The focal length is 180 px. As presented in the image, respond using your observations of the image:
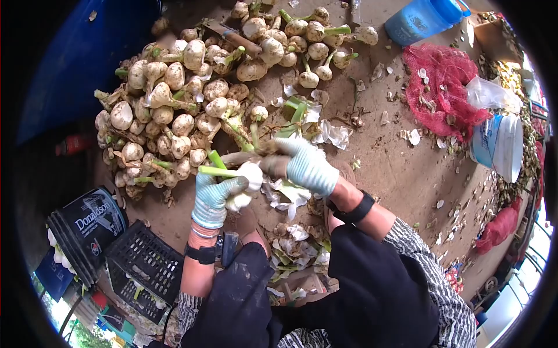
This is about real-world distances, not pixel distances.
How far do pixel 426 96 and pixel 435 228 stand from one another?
0.561 m

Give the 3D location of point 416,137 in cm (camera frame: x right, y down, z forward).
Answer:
(40.0, -13.5, 42.6)

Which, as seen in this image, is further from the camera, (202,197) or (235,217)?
(235,217)

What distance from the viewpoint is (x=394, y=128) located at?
1.402ft

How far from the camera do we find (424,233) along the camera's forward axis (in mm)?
565

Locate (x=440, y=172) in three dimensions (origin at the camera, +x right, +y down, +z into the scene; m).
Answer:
(0.572, -0.033, 0.472)

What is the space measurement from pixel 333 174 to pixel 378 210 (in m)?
0.099

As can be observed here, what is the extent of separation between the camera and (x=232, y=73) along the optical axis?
1.119 feet

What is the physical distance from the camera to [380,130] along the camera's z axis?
1.419 feet

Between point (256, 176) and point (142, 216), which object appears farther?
point (142, 216)

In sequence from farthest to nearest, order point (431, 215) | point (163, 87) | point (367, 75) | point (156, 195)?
point (431, 215) > point (156, 195) > point (367, 75) > point (163, 87)

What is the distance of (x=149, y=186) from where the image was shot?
17.90 inches

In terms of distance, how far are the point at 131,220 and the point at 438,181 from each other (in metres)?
1.202

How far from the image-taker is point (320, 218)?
1.660 feet

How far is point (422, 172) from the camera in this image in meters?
0.473

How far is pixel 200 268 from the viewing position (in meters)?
0.260

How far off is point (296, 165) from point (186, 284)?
0.937 ft

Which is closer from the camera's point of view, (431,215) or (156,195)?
(156,195)

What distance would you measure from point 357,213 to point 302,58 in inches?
14.75

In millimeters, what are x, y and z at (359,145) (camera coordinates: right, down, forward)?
(201, -97, 444)

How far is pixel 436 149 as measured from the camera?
0.442 m

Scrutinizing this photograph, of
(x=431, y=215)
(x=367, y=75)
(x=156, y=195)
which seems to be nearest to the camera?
(x=367, y=75)

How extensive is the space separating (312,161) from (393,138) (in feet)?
1.138
